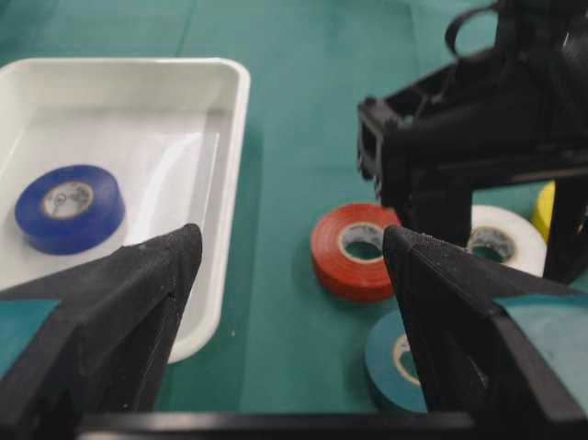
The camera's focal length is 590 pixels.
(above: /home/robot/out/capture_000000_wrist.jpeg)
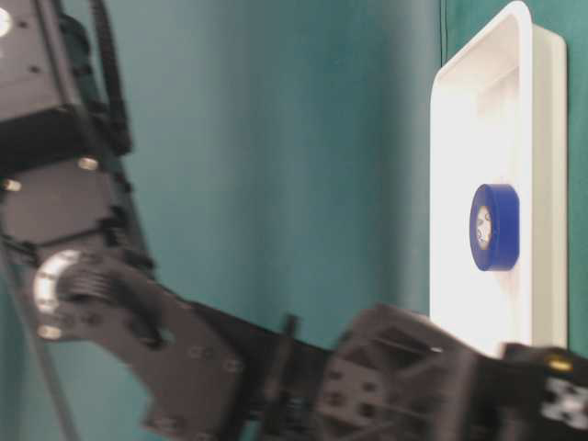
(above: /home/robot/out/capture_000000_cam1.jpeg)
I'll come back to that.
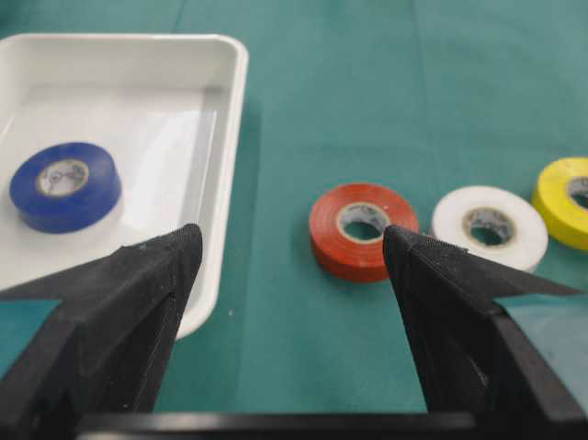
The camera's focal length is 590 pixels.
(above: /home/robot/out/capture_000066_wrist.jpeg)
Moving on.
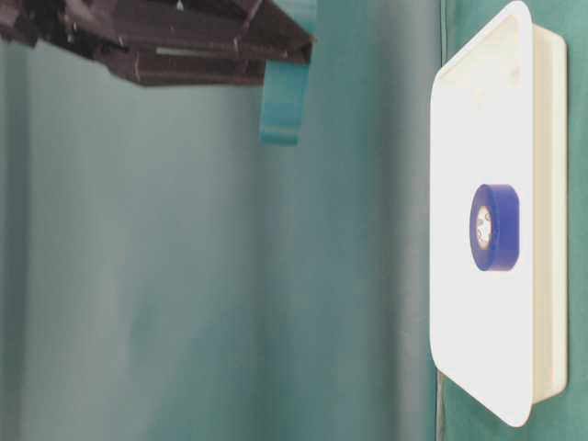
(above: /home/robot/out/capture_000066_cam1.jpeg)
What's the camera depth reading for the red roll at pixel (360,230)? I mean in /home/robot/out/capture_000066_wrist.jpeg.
The camera is 16.6 inches from the red roll at pixel (360,230).
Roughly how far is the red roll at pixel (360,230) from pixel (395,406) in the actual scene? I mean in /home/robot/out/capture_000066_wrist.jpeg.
~5.1 inches
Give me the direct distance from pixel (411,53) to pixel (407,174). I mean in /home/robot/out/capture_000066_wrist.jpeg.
About 6.4 inches apart.
